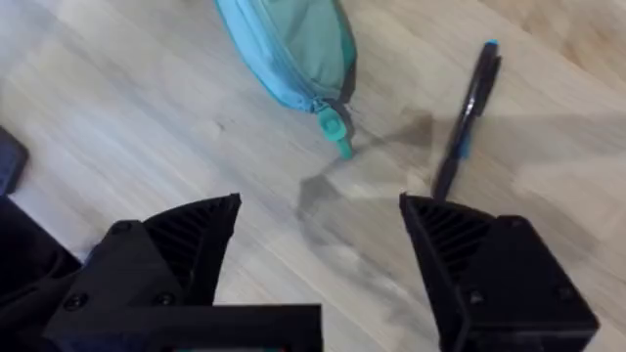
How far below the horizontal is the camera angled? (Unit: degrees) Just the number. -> 73
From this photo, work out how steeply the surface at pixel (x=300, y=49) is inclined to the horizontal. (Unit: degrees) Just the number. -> 63
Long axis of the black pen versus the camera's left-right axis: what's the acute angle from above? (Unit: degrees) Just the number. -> 74
